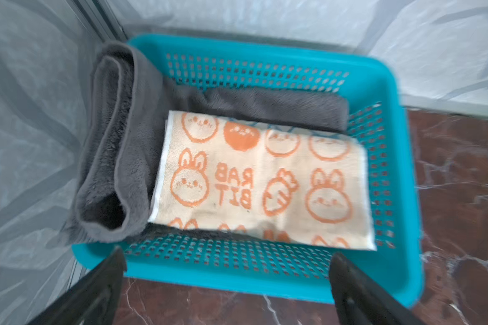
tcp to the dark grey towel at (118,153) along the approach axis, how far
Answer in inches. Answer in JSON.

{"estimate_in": 4}

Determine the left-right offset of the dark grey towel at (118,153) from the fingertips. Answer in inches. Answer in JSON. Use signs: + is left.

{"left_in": 4}

